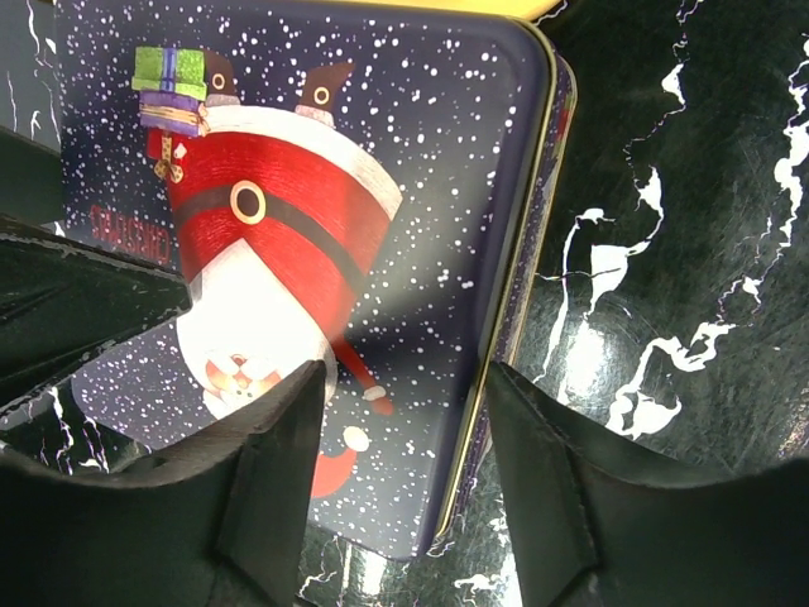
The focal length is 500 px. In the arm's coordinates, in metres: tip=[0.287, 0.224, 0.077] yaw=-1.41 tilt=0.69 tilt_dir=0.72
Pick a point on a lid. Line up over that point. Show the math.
Lid: at (417, 152)
Going straight down, the gripper lands at: (403, 373)
Gap right in the image ~ 0.007 m
Gap up in the image ~ 0.063 m
Image right, in the arm's axes = (cos(yaw), sin(yaw)) = (cos(-1.41), sin(-1.41)) = (0.160, -0.987)
Image up, in the arm's axes = (-sin(yaw), cos(yaw)) = (0.987, 0.160)
Move = gap right * image right + gap up * image up = 0.007 * (0.160, -0.987) + 0.063 * (0.987, 0.160) = (0.063, 0.003) m
Target = tip + move = (0.287, 0.224) + (0.063, 0.003) = (0.350, 0.227) m
Distance to move = sqrt(0.063**2 + 0.003**2) = 0.063 m
Lined up already (within 0.02 m)? 0.063 >= 0.02, so no
